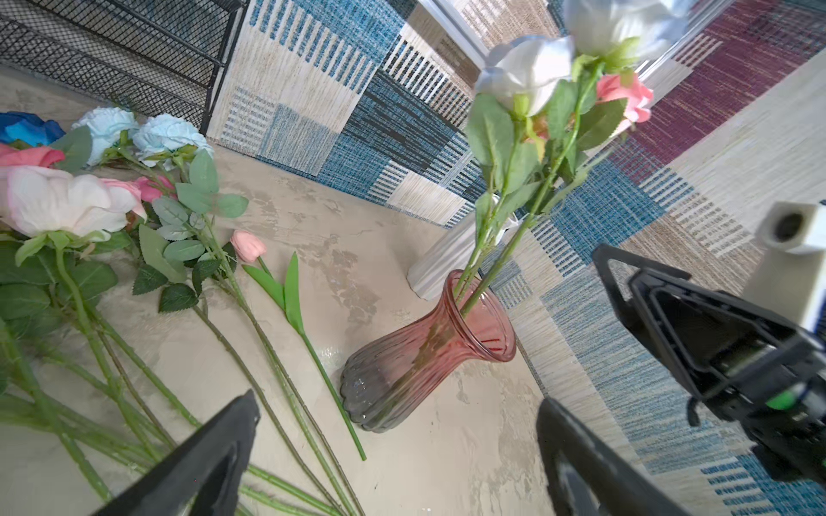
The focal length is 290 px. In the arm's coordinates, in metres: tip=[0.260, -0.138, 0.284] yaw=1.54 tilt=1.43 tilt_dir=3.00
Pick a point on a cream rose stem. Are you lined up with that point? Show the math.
Cream rose stem: at (67, 441)
Going straight down, the gripper lands: below the picture
Error right in the picture ~ -0.112 m
Error up in the picture ~ 0.042 m
Picture right, in the arm's axes = (cos(yaw), sin(yaw)) = (cos(1.54), sin(1.54)) = (0.031, 1.000)
Picture up, in the arm's axes = (-sin(yaw), cos(yaw)) = (-1.000, 0.031)
Move = error right * picture right + error up * picture up = -0.112 * (0.031, 1.000) + 0.042 * (-1.000, 0.031) = (-0.045, -0.111) m
Target = tip + move = (0.260, -0.138) + (-0.045, -0.111) = (0.215, -0.249) m
Length of the move = sqrt((-0.045)**2 + (-0.111)**2) = 0.120 m
Lined up (within 0.02 m)? 0.120 >= 0.02, so no
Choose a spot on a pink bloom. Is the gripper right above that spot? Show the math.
Pink bloom: at (248, 244)
Going straight down, the gripper lands: below the picture
Error right in the picture ~ -0.083 m
Error up in the picture ~ 0.270 m
Picture right, in the arm's axes = (cos(yaw), sin(yaw)) = (cos(1.54), sin(1.54)) = (0.031, 1.000)
Picture up, in the arm's axes = (-sin(yaw), cos(yaw)) = (-1.000, 0.031)
Move = error right * picture right + error up * picture up = -0.083 * (0.031, 1.000) + 0.270 * (-1.000, 0.031) = (-0.273, -0.075) m
Target = tip + move = (0.260, -0.138) + (-0.273, -0.075) = (-0.013, -0.213) m
Length of the move = sqrt((-0.273)**2 + (-0.075)**2) = 0.283 m
Lined up (within 0.02 m)? 0.283 >= 0.02, so no
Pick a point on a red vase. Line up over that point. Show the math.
Red vase: at (394, 371)
Going straight down, the gripper lands: below the picture
Error right in the picture ~ 0.120 m
Error up in the picture ~ 0.140 m
Picture right, in the arm's axes = (cos(yaw), sin(yaw)) = (cos(1.54), sin(1.54)) = (0.031, 1.000)
Picture up, in the arm's axes = (-sin(yaw), cos(yaw)) = (-1.000, 0.031)
Move = error right * picture right + error up * picture up = 0.120 * (0.031, 1.000) + 0.140 * (-1.000, 0.031) = (-0.136, 0.124) m
Target = tip + move = (0.260, -0.138) + (-0.136, 0.124) = (0.124, -0.014) m
Length of the move = sqrt((-0.136)**2 + 0.124**2) = 0.184 m
Lined up to begin with (within 0.02 m)? 0.184 >= 0.02, so no
